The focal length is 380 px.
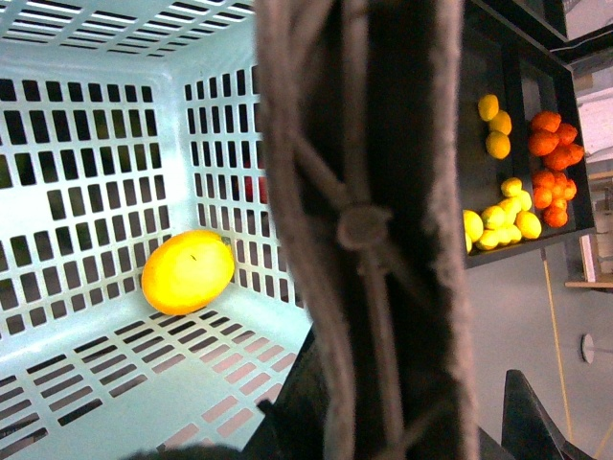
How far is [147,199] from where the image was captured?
0.318 metres

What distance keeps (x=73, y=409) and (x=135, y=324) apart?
8.6 cm

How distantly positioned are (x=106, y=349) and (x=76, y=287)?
5.4 cm

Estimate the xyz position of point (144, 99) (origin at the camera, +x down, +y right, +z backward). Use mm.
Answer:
(-111, -133, -311)

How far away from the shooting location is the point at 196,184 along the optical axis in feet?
1.103

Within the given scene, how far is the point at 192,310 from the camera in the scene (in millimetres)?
319

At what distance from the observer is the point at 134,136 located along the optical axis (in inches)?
12.04

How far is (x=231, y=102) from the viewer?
11.23 inches

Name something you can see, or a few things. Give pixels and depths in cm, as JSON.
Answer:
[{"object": "lemon", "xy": [186, 271], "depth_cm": 30.6}]

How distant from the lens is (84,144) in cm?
28.0

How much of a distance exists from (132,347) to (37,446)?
0.284ft

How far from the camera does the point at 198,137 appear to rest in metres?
0.319

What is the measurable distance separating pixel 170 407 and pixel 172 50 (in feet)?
0.832

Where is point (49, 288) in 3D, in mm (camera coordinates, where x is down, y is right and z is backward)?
(40, -191, -282)

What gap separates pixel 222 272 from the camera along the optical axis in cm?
32.6

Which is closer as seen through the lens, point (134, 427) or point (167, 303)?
point (134, 427)
